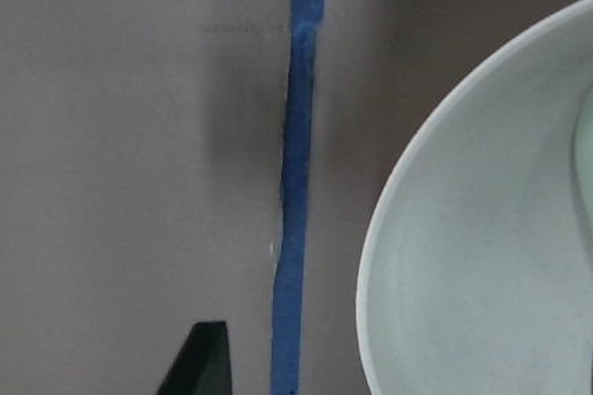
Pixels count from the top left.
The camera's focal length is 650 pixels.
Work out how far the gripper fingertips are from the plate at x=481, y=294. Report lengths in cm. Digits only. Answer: 7.1
